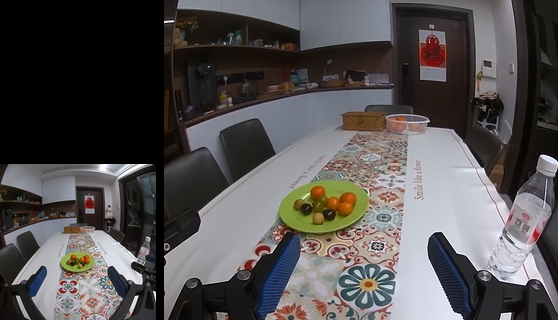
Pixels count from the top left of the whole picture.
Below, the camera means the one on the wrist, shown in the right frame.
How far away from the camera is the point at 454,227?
38.7 centimetres

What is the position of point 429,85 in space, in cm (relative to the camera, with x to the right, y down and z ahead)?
(83.3, -92.9, 225.5)

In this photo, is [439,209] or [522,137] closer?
[439,209]

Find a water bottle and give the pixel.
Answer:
(521, 218)

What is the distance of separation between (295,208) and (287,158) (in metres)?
0.408

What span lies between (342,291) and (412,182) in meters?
0.394

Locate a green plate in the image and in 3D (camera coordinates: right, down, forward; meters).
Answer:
[293,205], at (-0.169, 0.110, 0.470)

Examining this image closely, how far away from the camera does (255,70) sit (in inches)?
67.34

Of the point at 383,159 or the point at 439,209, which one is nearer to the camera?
the point at 439,209

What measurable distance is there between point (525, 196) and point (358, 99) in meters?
2.007

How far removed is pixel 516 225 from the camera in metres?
0.205

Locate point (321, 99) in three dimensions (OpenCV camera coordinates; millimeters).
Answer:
(-436, -676, 2139)

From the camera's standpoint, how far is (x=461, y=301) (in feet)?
0.198

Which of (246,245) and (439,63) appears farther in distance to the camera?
(439,63)

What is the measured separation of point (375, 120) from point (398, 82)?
134.8cm

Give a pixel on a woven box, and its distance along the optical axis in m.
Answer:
(363, 121), 1.169 m

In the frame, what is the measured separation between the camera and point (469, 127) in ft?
7.061

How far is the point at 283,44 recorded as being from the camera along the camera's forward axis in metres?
1.921

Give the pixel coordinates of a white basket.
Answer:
(408, 124)

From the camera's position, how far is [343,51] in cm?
213.6

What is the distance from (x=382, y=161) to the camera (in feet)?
2.416
